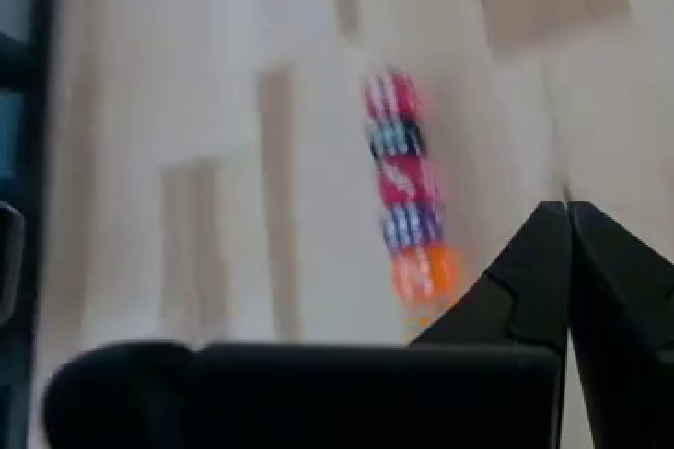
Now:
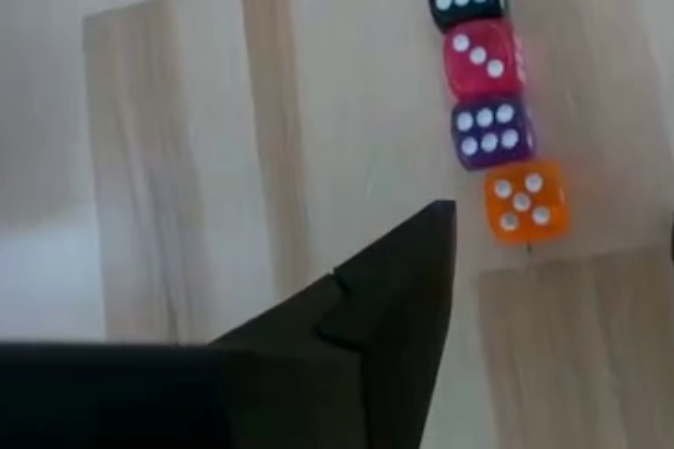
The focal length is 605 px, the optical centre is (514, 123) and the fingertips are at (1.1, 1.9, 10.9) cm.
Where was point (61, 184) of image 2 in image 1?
[139, 285]
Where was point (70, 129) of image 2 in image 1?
[149, 246]
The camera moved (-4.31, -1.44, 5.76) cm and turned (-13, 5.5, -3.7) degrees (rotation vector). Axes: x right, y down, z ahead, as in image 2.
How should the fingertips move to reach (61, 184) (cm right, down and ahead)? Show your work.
In image 1: (139, 285)
Lens distortion: small
Without the rotation = (139, 285) rotated by (13, -5.5, 3.7) degrees = (61, 123)
Parallax in y = 123 - 184 = -61 px
Pixels from centre = 123 - 123 = 0 px
Depth = (focal length * move down - pixels from centre * move ahead) / parallax = (605 * (-1.44) - 0 * 5.76) / (-61) = (-871.2 - 0) / (-61) = -871.2 / (-61) = 14.3 cm
Right of the camera = (x - centre x) * depth / focal length = (61 - 514) * 14.3 / 605 = -10.7 cm
Down from the camera = (y - centre y) * depth / focal length = (184 - 123) * 14.3 / 605 = 1.4 cm
Offset = (right, down, depth) - fingertips = (-10.7, 1.4, 14.3) - (1.1, 1.9, 10.9) = (-11.8, -0.5, 3.4) cm
Would the fingertips close on that exact spot? no
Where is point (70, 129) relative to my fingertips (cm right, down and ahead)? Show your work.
In image 1: (149, 246)
Lens distortion: small
Without the rotation = (149, 246) rotated by (13, -5.5, 3.7) degrees = (68, 84)
Parallax in y = 84 - 129 = -45 px
Pixels from centre = 84 - 123 = -39 px
Depth = (focal length * move down - pixels from centre * move ahead) / parallax = (605 * (-1.44) - (-39) * 5.76) / (-45) = (-871.2 - (-224.64)) / (-45) = -646.56 / (-45) = 14.4 cm
Right of the camera = (x - centre x) * depth / focal length = (70 - 514) * 14.4 / 605 = -10.6 cm
Down from the camera = (y - centre y) * depth / focal length = (129 - 123) * 14.4 / 605 = 0.1 cm
Offset = (right, down, depth) - fingertips = (-10.6, 0.1, 14.4) - (1.1, 1.9, 10.9) = (-11.7, -1.8, 3.5) cm
Would the fingertips close on that exact spot? no
